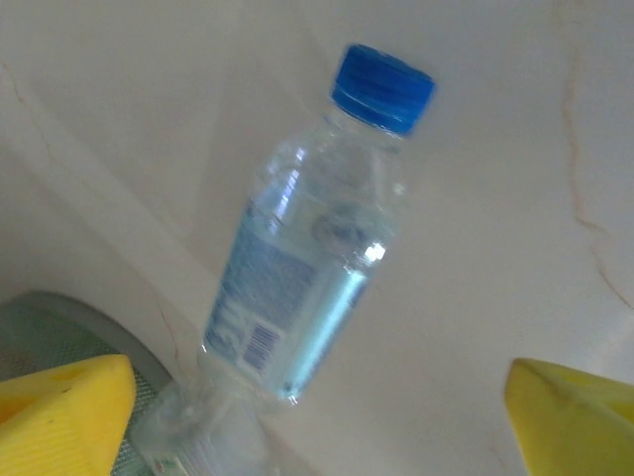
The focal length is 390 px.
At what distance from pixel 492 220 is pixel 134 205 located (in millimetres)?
195

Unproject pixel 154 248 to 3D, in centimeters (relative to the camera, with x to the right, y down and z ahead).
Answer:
(-10.0, 0.6, 24.0)

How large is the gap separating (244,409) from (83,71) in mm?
229

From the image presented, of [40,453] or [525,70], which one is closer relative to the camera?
[40,453]

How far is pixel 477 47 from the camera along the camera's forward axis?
142 mm

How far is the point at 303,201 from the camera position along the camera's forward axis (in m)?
0.13

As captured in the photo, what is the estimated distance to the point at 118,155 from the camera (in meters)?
0.22

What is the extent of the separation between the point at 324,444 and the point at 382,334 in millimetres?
107

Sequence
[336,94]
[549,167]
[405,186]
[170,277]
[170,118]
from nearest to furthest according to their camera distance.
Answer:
[336,94]
[549,167]
[405,186]
[170,118]
[170,277]

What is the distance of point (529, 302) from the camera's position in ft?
0.57

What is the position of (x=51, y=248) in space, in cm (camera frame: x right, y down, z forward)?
(-18.8, 0.7, 27.5)

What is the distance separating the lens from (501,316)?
18.2 centimetres

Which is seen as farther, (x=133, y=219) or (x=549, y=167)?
(x=133, y=219)

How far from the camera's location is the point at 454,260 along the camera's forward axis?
17.8cm

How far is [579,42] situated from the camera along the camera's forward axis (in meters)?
0.13

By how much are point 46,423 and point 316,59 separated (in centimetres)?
15.1

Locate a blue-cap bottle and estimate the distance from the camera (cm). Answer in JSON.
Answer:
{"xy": [307, 288], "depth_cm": 14.1}

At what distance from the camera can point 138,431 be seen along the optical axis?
241 millimetres
